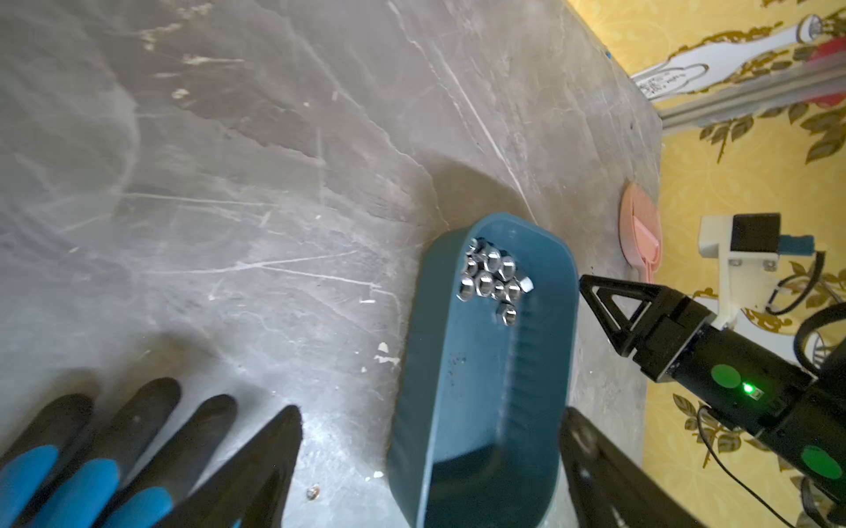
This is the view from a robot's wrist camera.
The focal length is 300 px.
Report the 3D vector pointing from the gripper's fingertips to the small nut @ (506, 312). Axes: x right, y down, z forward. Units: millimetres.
(90, 8, 230)
